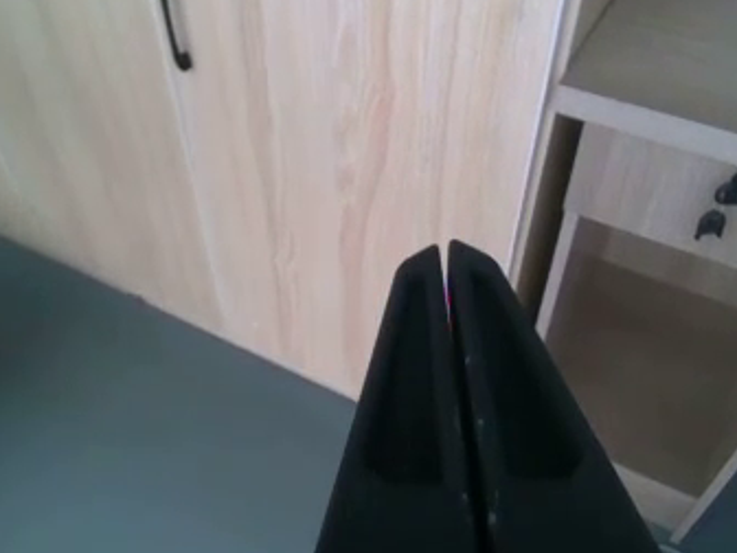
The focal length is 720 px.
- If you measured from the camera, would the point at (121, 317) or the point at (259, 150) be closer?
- the point at (259, 150)
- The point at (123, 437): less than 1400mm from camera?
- yes
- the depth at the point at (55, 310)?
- 1234mm
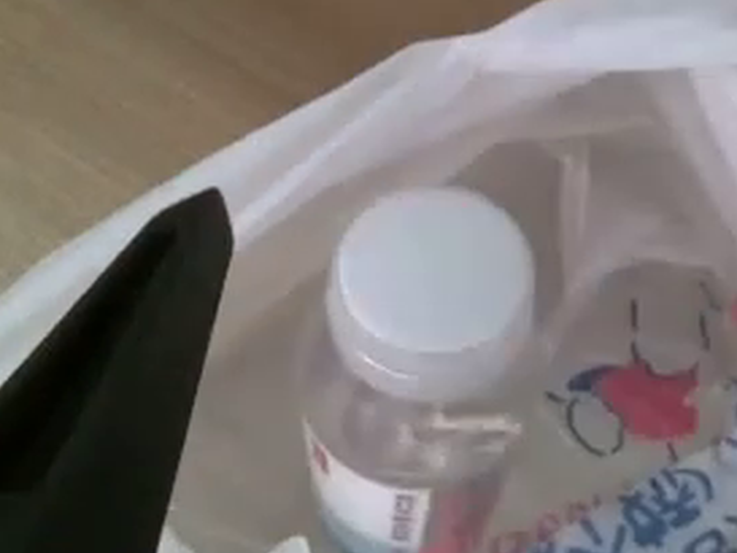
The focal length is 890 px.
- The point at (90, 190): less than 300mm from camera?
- no
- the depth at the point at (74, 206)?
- 365mm
